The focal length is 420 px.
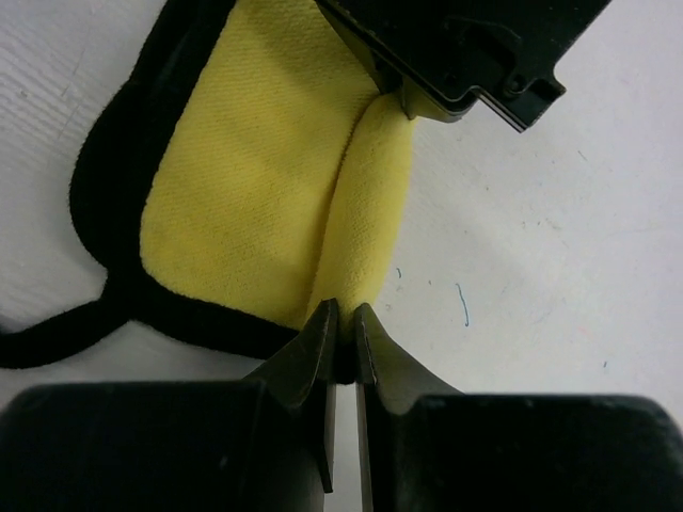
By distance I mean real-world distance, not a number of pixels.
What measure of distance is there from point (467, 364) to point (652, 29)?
314 mm

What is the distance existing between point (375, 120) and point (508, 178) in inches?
4.19

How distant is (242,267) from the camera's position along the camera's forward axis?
0.541ft

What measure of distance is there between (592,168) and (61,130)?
0.301 m

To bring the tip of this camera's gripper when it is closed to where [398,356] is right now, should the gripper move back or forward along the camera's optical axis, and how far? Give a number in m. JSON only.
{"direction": "back", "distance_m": 0.055}

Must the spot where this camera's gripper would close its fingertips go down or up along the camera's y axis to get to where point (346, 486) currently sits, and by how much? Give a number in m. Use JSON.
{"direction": "down", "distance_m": 0.083}

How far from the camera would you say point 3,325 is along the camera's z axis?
0.432 ft

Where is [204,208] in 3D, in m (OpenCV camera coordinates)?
(-0.055, -0.021, 0.159)

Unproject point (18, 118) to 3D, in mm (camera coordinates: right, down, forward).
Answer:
(-108, -47, 135)

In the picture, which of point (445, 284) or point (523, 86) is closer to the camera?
point (523, 86)

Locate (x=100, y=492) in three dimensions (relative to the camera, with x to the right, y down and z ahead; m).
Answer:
(-0.017, 0.016, 0.029)

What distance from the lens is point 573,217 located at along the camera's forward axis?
0.273m

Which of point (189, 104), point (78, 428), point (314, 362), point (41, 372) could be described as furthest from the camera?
point (189, 104)

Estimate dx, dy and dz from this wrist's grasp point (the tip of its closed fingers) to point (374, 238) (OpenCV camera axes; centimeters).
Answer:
(1.1, -2.7, 1.6)

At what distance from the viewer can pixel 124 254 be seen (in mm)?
147

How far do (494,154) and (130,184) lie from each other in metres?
0.188

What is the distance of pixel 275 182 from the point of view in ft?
0.552

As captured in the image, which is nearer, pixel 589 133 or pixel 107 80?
pixel 107 80

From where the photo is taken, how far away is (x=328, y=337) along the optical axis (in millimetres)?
109

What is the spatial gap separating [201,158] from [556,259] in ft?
0.712

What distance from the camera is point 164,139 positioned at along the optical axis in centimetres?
15.4

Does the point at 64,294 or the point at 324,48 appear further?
the point at 324,48

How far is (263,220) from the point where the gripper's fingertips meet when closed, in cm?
5.1

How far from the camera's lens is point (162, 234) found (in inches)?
6.00

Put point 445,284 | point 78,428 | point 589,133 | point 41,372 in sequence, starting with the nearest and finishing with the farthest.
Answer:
point 78,428
point 41,372
point 445,284
point 589,133

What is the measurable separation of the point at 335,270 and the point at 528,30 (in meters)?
0.098

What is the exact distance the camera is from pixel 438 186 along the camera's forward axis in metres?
0.219
